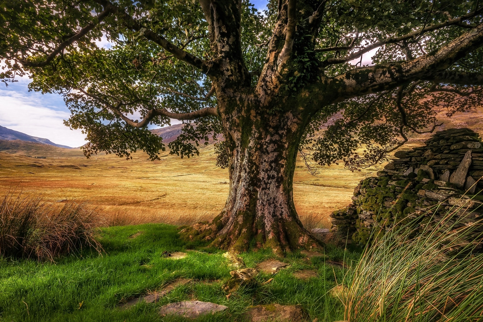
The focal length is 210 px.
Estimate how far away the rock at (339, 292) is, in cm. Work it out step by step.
Edge pixels: (331, 296), (346, 286)
True size ≈ 28.6 cm
Apparent size = √((346 - 331)² + (296 - 286)²) = 18 px
Depth = focal length · true size / apparent size = 210 · 28.6 / 18 = 333.7 cm
